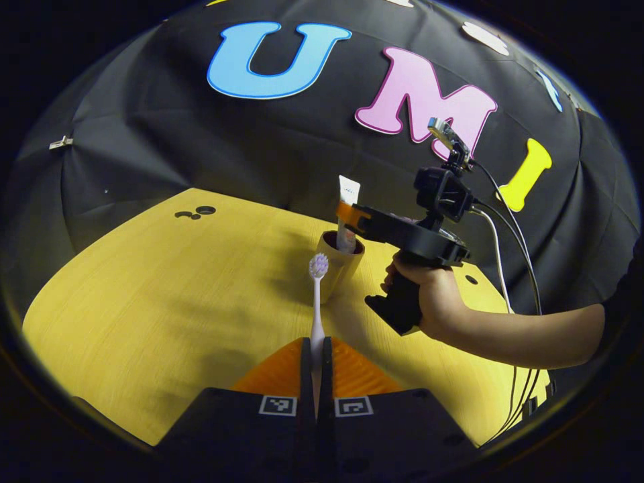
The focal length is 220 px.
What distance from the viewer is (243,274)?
337 mm

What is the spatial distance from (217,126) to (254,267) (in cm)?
42.3

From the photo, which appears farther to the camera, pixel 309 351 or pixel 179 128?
pixel 179 128

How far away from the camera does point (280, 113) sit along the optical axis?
42.1cm

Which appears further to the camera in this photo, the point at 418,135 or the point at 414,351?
the point at 418,135

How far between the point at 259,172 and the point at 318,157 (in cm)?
16.4

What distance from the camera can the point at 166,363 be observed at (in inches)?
6.05

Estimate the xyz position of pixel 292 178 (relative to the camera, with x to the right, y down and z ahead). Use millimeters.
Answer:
(-79, -189, 545)

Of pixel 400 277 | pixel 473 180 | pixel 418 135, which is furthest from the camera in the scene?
pixel 473 180

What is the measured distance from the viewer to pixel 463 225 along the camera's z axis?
0.606 m

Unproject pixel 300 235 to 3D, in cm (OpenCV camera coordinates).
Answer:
(-5.1, -1.6, 51.2)

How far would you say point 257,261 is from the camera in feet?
1.241

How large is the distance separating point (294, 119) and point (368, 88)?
20.0 cm

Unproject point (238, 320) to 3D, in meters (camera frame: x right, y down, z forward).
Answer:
(-0.111, 0.119, 0.253)

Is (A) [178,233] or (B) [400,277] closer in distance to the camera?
(B) [400,277]

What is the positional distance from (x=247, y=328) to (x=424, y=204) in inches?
10.70

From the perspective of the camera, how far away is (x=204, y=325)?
226mm

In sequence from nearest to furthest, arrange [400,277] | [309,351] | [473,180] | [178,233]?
[309,351], [400,277], [178,233], [473,180]

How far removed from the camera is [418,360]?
0.264 meters

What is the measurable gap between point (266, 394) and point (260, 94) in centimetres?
57.7

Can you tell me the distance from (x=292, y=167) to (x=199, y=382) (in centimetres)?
53.8

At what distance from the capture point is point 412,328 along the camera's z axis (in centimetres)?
19.6

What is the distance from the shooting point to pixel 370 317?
0.330 metres
